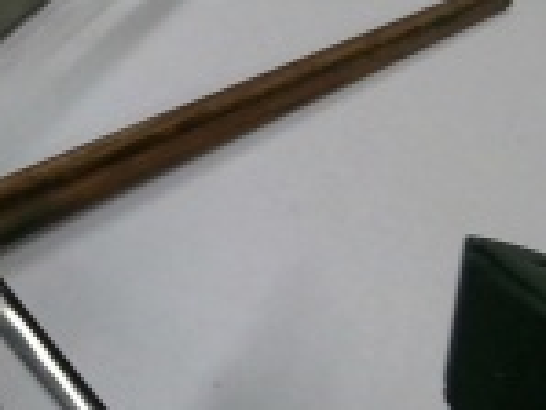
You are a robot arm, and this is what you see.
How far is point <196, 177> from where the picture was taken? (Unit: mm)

195 mm

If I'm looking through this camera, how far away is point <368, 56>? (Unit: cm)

23.2 cm

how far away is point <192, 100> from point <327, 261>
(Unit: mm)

59 mm

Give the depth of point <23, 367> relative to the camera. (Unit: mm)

152 mm

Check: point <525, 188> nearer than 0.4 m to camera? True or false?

True

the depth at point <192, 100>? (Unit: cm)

21.2 cm

